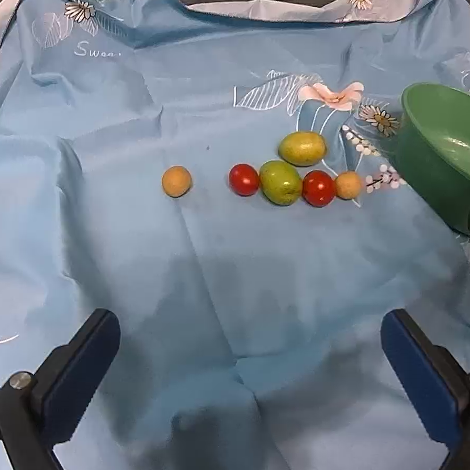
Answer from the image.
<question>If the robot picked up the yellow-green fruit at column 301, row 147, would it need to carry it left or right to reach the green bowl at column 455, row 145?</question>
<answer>right</answer>
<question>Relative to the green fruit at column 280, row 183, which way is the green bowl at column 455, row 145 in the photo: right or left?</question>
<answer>right</answer>
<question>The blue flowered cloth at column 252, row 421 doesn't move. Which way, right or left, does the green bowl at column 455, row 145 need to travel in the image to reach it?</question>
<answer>left</answer>
